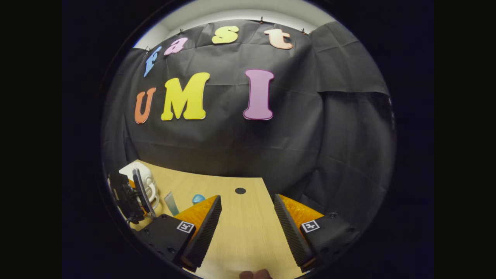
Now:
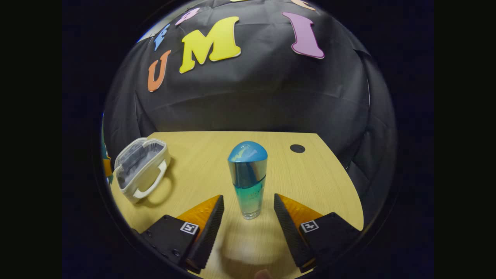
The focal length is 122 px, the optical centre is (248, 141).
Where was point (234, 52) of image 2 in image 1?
[200, 115]
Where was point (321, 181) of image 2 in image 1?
[250, 212]
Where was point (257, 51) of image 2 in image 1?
[216, 117]
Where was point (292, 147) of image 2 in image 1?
[236, 190]
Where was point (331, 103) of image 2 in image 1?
[274, 155]
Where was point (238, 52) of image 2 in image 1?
[204, 116]
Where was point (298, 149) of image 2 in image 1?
[240, 191]
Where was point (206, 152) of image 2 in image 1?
[179, 189]
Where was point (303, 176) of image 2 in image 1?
[239, 209]
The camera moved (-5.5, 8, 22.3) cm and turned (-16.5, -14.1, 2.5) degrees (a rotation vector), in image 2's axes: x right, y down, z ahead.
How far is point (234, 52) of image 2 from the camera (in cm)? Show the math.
In image 1: (200, 115)
Lens distortion: too large to triangulate
Depth ≈ 37.5 cm
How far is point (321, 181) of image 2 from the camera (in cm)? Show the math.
In image 1: (250, 212)
Lens distortion: too large to triangulate
Depth ≈ 26.1 cm
